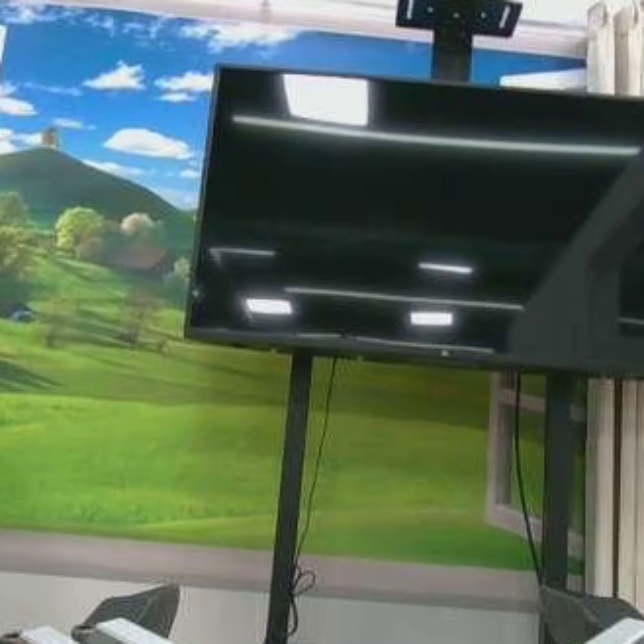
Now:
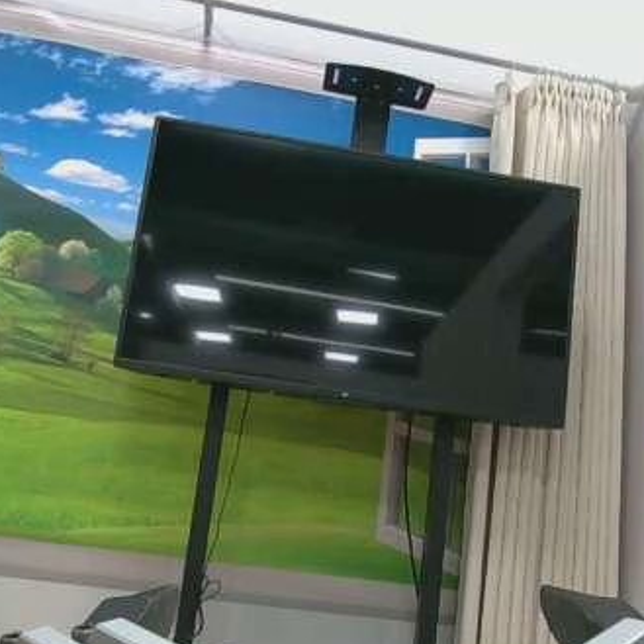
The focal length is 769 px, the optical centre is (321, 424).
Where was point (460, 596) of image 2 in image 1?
[589, 581]
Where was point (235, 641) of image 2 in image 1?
[331, 639]
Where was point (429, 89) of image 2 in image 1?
[516, 10]
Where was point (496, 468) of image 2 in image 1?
[621, 433]
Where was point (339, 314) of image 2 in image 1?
[429, 267]
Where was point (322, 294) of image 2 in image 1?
[408, 246]
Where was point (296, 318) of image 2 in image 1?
[381, 275]
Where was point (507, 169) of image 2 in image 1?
[610, 93]
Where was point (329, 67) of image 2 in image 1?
out of view
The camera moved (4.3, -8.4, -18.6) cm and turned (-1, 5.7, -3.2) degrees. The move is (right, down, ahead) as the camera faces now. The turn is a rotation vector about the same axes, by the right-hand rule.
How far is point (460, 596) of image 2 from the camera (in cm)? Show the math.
Same point in image 1: (589, 581)
Lens distortion: small
With the camera's turn undone = (589, 581) rotated by (1, -5.7, 3.2) degrees = (497, 575)
Parallax in x = 497 - 460 = 37 px
Pixels from centre = 497 - 321 = 176 px
Depth = (focal length * move right - pixels from centre * move ahead) / parallax = (769 * 4.3 - 176 * (-18.6)) / 37 = (3306.7 - (-3273.6)) / 37 = 6580.3 / 37 = 177.8 cm
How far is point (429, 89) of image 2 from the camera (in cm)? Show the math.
Same point in image 1: (516, 10)
Lens distortion: small
With the camera's turn undone = (516, 10) rotated by (1, -5.7, 3.2) degrees = (460, 11)
Parallax in y = 11 - 89 = -78 px
Pixels from centre = 11 - 424 = -413 px
Depth = (focal length * move down - pixels from centre * move ahead) / parallax = (769 * (-8.4) - (-413) * (-18.6)) / (-78) = (-6459.6 - 7681.8) / (-78) = -14141.4 / (-78) = 181.3 cm
